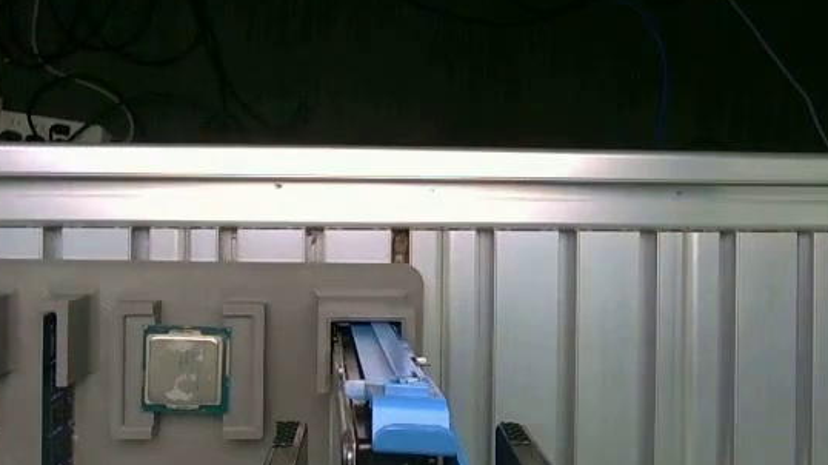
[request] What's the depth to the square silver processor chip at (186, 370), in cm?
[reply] The camera is separated from the square silver processor chip at (186, 370) by 25.9 centimeters.
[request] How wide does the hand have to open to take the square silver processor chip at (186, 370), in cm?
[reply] The width of the square silver processor chip at (186, 370) is 3.6 centimeters.
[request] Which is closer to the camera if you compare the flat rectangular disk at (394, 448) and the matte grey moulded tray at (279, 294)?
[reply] Measured from the camera, the closer of the flat rectangular disk at (394, 448) and the matte grey moulded tray at (279, 294) is the flat rectangular disk.
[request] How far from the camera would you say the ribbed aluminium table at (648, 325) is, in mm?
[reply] Looking through the camera, the ribbed aluminium table at (648, 325) is about 291 millimeters away.
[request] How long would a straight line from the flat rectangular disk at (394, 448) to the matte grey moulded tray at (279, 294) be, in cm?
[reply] As the crow flies, the flat rectangular disk at (394, 448) to the matte grey moulded tray at (279, 294) is 15.7 centimeters.
